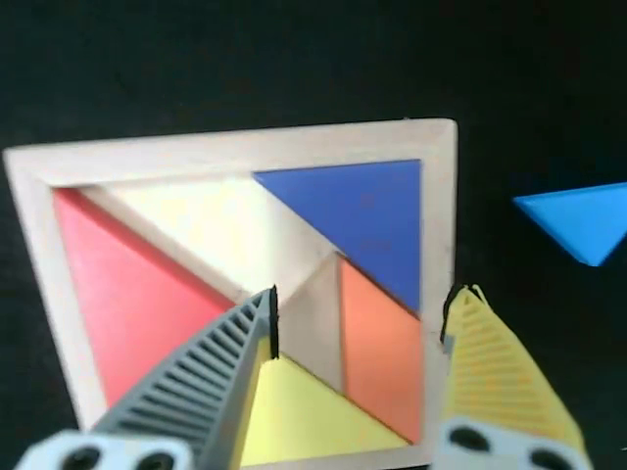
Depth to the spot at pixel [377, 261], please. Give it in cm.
Close to 14 centimeters.
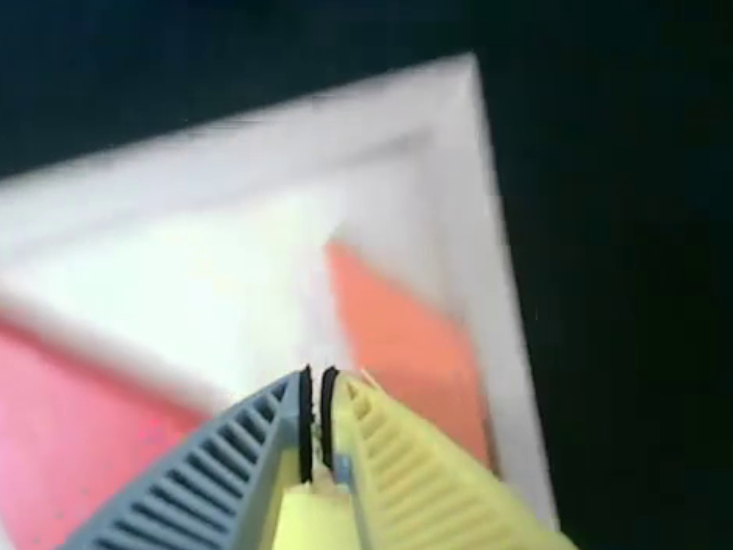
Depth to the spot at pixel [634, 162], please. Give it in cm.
Close to 14 centimeters.
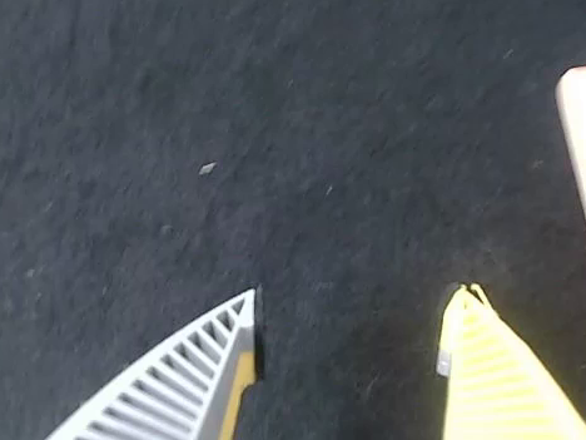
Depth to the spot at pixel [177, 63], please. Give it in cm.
Close to 20 centimeters.
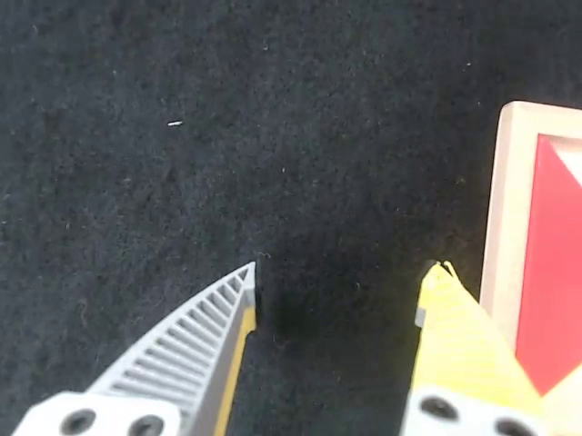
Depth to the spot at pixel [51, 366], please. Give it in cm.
Close to 14 centimeters.
